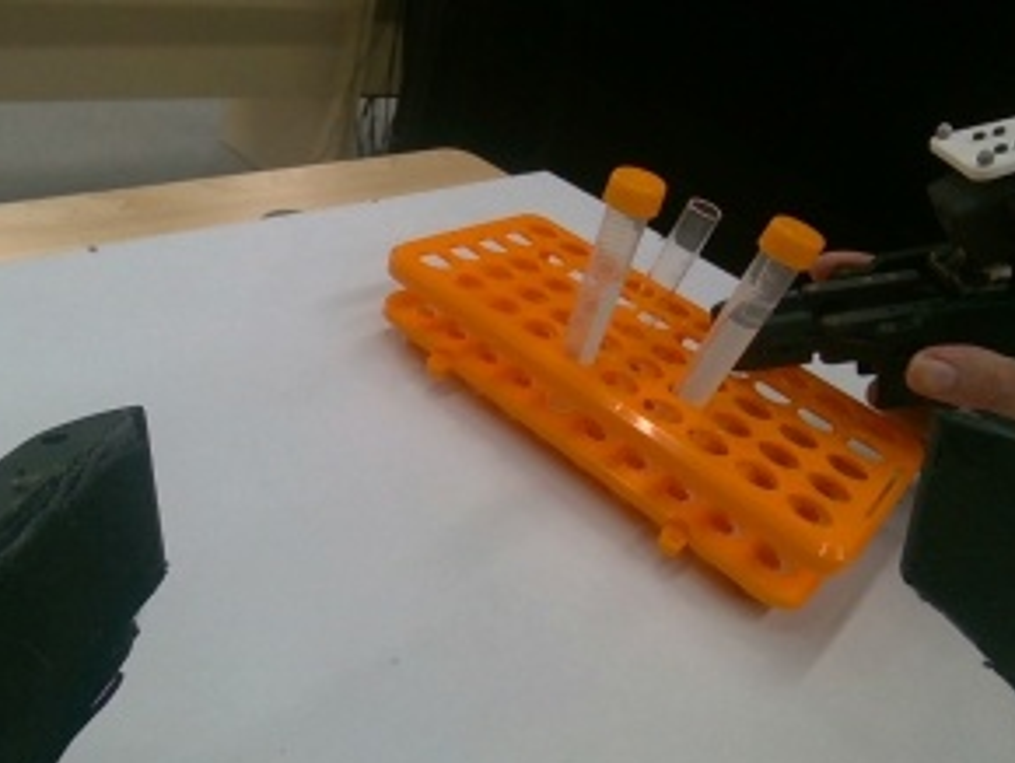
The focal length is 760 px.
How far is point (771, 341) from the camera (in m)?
0.333
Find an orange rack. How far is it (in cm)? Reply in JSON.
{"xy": [768, 477], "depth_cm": 29.8}
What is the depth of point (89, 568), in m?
0.076
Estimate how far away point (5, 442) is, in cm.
28.5
